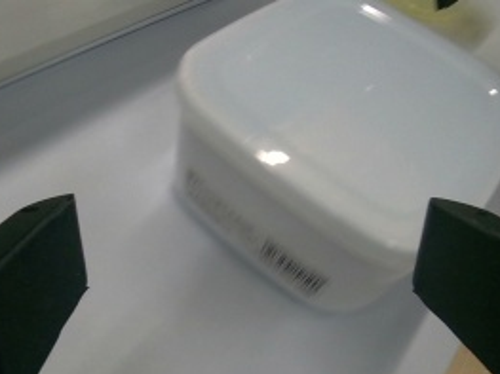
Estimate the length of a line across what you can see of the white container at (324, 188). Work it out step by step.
Physical size ≈ 12.7 cm
Opposite edges: (236, 246), (421, 27)
Size in the image = sqrt((421 - 236)^2 + (246 - 27)^2) = 287 px
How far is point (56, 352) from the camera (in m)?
0.15
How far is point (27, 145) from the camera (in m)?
0.19
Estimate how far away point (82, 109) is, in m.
0.21
